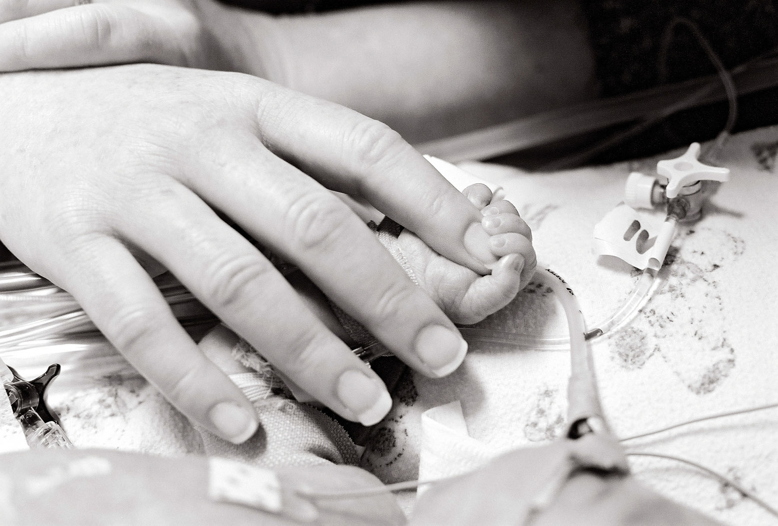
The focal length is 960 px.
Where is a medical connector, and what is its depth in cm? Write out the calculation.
Position in the image: (674, 184)
Edges: (625, 197), (729, 170)
Size in pixels = sqrt((729 - 625)^2 + (197 - 170)^2) = 107 px
Real size: about 3.4 cm
Distance from the camera = focal length * real size / size in pixels = 960 * 3.4 / 107 = 30.5 cm
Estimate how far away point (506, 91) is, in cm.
40.2
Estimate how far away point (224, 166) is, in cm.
26.4
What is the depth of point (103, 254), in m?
0.262
